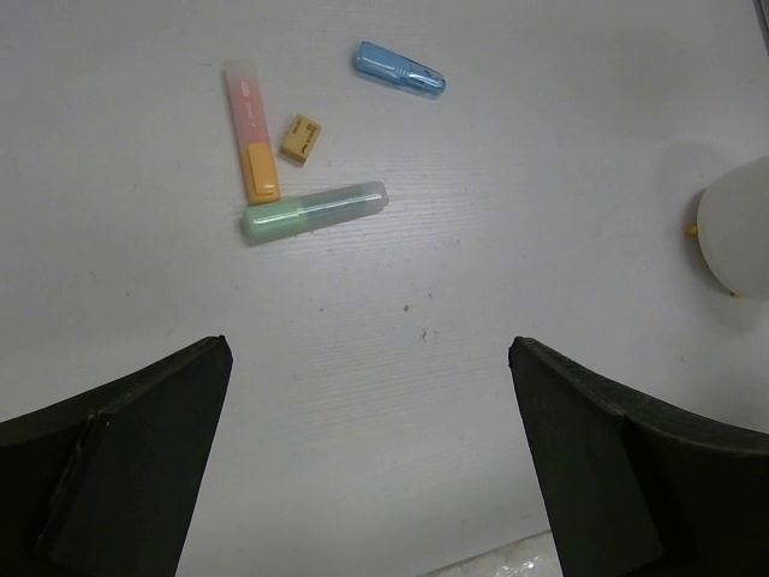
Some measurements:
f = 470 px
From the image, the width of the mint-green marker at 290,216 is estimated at 1.0 inches.
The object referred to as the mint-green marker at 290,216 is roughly 4.7 inches long.
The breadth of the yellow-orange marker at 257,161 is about 1.0 inches.
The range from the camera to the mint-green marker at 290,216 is 14.0 inches.
